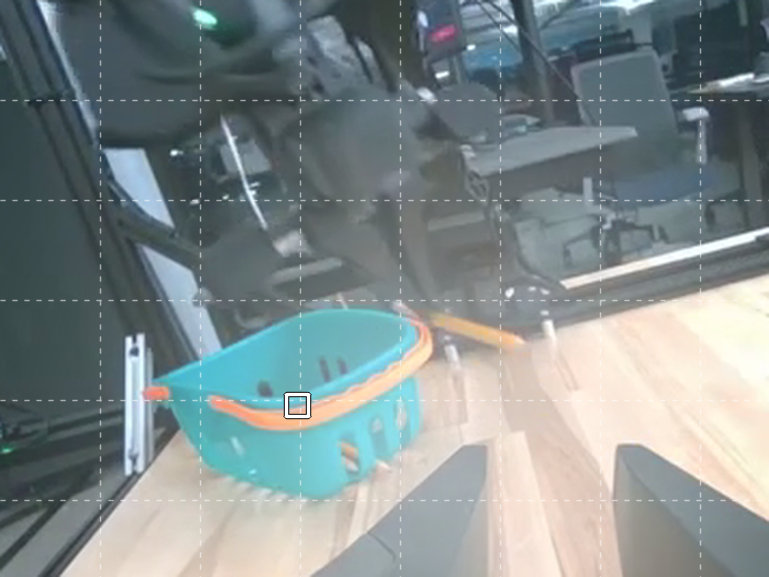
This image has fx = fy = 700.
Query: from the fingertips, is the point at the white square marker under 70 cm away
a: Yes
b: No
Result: a
